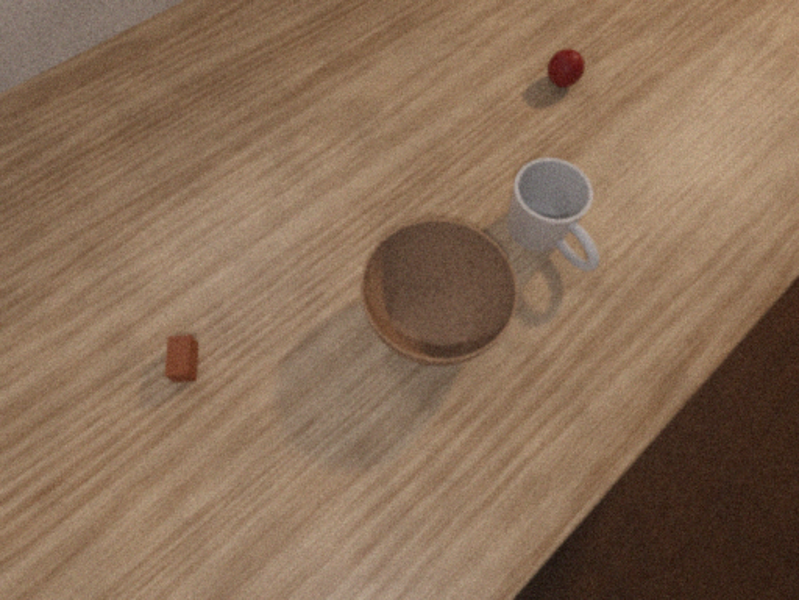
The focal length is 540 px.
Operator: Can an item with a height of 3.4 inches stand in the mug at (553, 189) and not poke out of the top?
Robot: no
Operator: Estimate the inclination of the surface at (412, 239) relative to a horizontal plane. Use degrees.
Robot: 76°
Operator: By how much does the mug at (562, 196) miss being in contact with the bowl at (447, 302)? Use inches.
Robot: 1.9 inches
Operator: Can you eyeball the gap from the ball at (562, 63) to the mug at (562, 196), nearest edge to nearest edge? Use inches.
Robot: 5.9 inches
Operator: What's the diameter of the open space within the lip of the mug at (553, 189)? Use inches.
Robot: 2.5 inches
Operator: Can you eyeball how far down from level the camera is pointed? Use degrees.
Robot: 65°
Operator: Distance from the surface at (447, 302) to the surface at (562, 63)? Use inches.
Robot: 12.0 inches
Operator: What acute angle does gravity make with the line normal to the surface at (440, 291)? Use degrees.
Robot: 0°
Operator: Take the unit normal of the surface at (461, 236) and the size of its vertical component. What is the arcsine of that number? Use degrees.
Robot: 10°
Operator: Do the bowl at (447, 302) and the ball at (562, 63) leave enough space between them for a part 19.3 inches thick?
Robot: no
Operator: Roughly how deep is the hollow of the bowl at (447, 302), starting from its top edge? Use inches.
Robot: 2.4 inches
